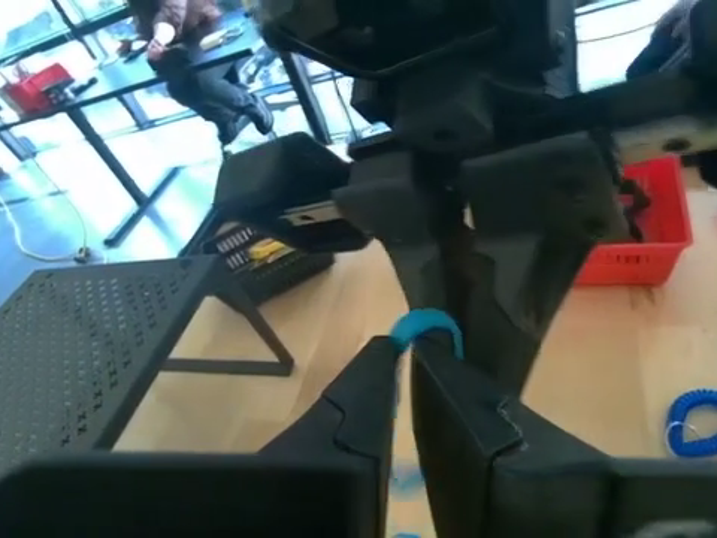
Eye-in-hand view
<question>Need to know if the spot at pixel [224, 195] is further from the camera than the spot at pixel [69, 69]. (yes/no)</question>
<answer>No.</answer>
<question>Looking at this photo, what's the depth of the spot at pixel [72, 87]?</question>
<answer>2197 mm.</answer>
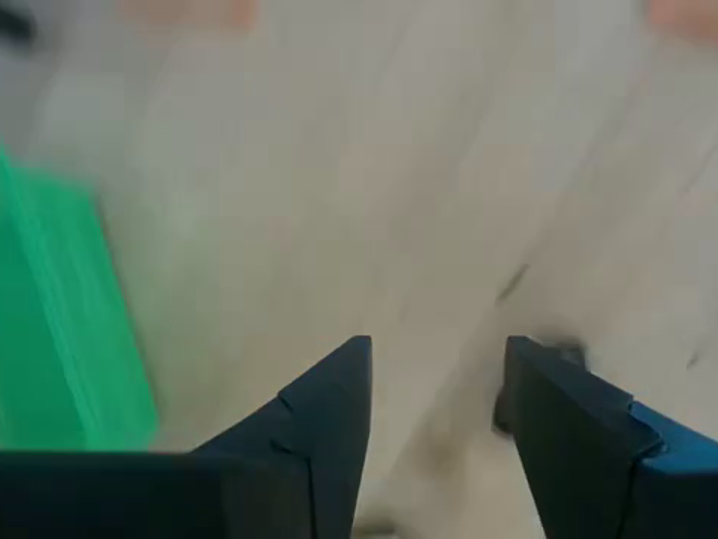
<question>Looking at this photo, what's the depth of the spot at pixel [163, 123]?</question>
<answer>235 mm.</answer>
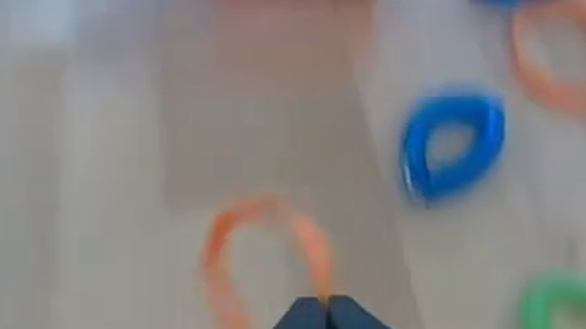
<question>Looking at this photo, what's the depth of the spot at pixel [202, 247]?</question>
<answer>237 mm.</answer>
